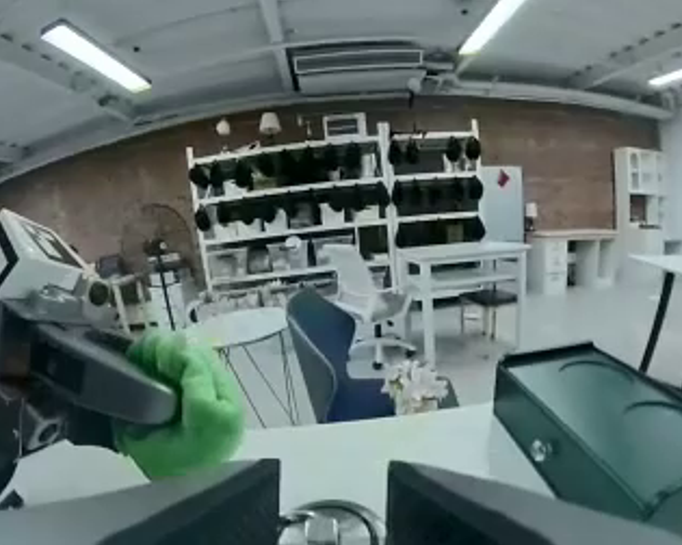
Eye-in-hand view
Work out which of the point at (130,48) and the point at (135,98) is closer to the camera.
Answer:
It's the point at (130,48).
Work out which of the point at (206,163) and the point at (587,117) is closer to the camera.
Answer:
It's the point at (206,163).
What's the camera depth reading for the point at (295,277), in metres?
Answer:
It's 3.47 m away.
How far would I have to move to get from the point at (503,202) to the point at (130,48) in a straight line, in metres?
Answer:
It comes to 3.96 m.
